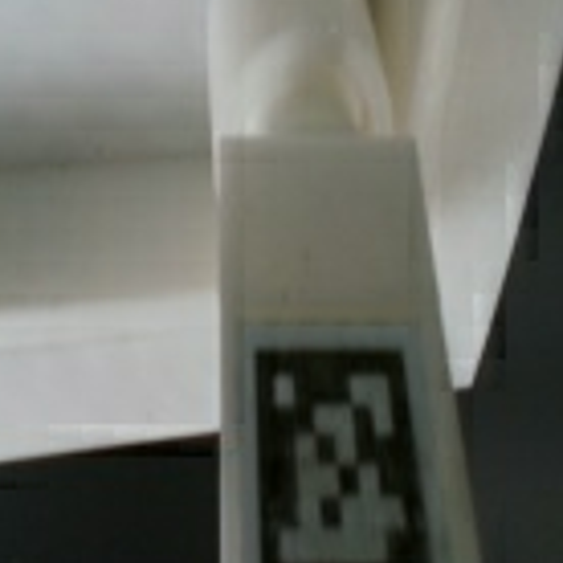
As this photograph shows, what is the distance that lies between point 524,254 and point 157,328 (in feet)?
0.348

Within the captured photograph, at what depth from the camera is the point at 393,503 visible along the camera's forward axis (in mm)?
81

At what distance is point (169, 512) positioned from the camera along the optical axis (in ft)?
0.682

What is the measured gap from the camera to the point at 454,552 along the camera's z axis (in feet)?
0.260

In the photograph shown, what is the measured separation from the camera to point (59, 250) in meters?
0.133

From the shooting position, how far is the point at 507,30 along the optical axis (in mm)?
116

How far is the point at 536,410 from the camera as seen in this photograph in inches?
8.46

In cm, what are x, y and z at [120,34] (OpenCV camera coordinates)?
(-3.3, -2.9, 13.2)

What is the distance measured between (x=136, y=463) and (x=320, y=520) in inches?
4.96

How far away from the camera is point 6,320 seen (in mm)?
126

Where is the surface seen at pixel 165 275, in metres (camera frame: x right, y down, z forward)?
(-0.024, -0.001, 0.133)

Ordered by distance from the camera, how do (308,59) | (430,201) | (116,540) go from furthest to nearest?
(116,540) → (430,201) → (308,59)

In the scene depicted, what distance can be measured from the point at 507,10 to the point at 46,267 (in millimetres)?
92

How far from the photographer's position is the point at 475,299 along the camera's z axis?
0.146 meters

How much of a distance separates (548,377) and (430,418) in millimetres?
138

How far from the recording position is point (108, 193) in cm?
14.1

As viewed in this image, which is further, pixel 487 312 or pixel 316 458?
pixel 487 312

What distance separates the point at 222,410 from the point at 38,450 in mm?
76

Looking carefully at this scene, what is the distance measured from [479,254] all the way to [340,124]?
0.045 m

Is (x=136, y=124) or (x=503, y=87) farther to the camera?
(x=136, y=124)

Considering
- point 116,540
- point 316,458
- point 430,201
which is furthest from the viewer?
point 116,540

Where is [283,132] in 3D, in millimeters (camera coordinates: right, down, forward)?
(0, -14, 109)

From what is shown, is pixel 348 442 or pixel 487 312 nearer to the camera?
pixel 348 442
